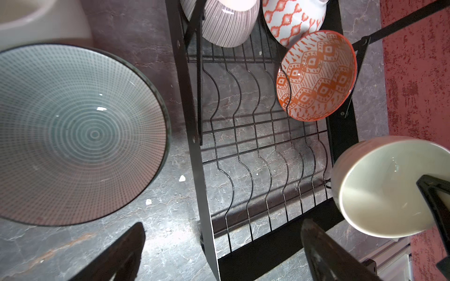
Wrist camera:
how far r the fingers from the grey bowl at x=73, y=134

It's 15.0 centimetres.

